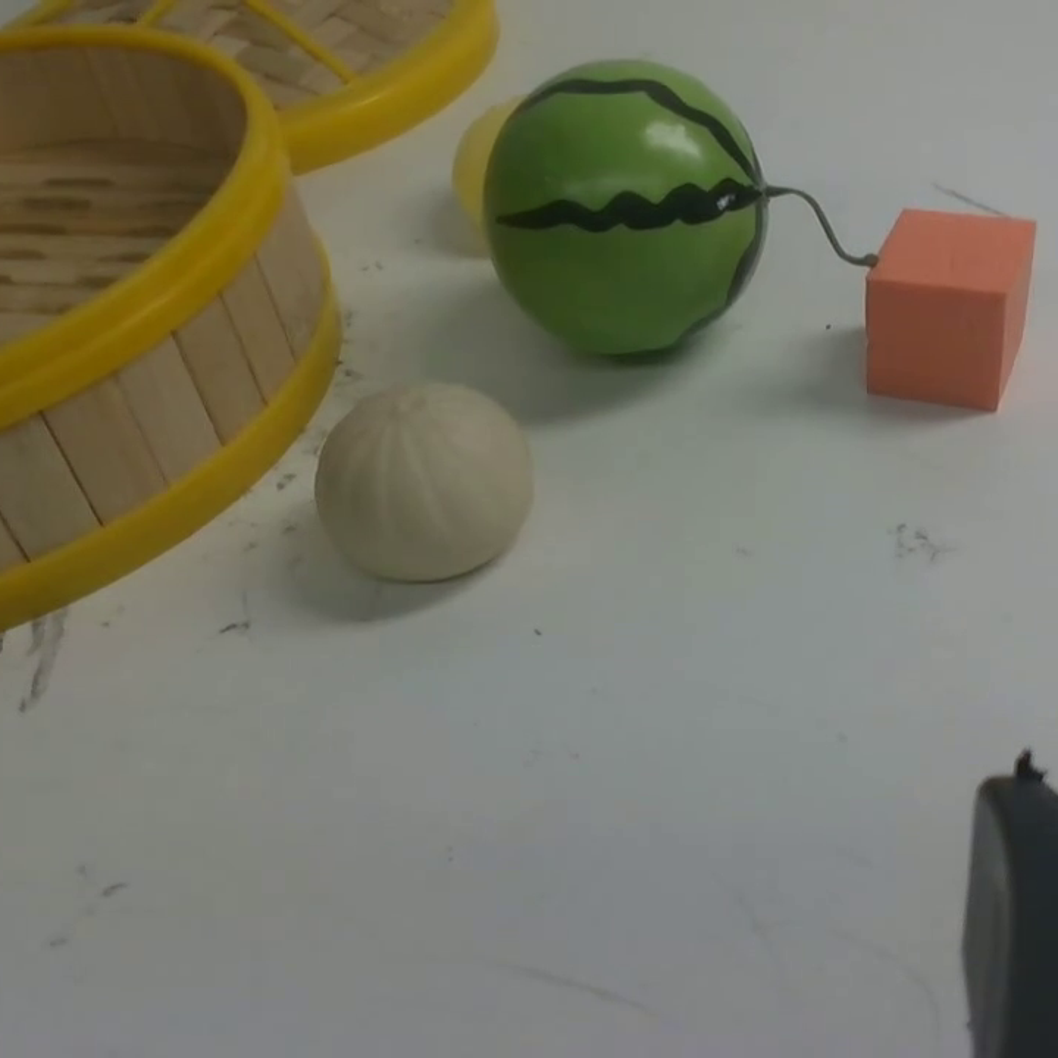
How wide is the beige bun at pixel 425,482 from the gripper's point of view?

I'd estimate 5.1 cm.

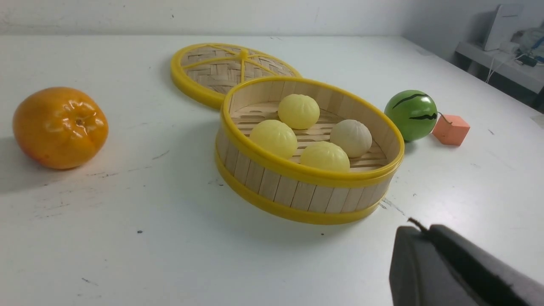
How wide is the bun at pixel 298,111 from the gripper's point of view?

I'd estimate 5.5 cm.

